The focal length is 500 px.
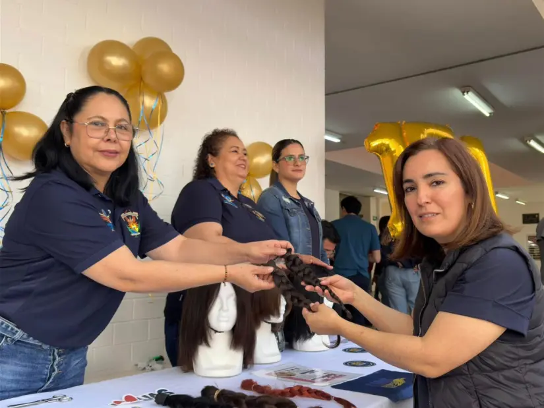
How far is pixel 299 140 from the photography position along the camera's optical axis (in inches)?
155

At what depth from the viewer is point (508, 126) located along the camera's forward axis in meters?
7.89

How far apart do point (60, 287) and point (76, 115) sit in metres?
0.50

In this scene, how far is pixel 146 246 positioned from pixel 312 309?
652mm

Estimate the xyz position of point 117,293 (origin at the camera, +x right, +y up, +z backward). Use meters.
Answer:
(-0.46, -0.27, -1.49)

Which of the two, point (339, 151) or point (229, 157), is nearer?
point (229, 157)

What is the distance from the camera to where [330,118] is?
7531 mm

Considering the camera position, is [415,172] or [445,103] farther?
[445,103]

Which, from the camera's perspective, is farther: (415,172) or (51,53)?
(51,53)

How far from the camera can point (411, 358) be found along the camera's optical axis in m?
1.17

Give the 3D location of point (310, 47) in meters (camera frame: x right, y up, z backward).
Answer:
(0.32, 1.32, -4.18)

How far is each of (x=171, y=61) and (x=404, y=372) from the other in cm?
184

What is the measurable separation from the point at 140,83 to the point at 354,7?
2422 mm

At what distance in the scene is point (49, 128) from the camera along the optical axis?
4.97ft

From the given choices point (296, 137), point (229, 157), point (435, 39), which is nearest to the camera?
point (229, 157)

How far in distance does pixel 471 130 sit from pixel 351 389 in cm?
742

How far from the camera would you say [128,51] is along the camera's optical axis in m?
2.53

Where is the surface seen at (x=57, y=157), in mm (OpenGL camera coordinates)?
(-628, 135, -1456)

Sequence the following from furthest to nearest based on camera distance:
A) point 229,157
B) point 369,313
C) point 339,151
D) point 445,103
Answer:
point 339,151 → point 445,103 → point 229,157 → point 369,313

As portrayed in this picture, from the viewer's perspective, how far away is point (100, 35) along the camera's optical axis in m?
2.62

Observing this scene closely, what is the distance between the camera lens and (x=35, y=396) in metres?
1.41

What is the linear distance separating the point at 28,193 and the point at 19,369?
50 cm

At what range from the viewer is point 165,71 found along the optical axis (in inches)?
100
